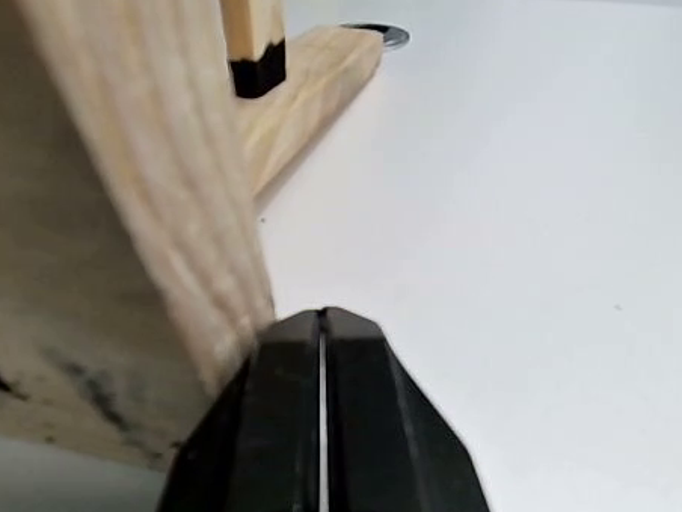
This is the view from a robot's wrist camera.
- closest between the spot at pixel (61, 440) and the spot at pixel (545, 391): the spot at pixel (61, 440)
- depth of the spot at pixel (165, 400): 2.9 inches
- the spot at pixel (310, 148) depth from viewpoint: 8.4 inches
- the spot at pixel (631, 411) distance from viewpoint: 4.3 inches
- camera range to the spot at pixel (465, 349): 4.8 inches
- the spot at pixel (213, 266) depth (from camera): 2.8 inches
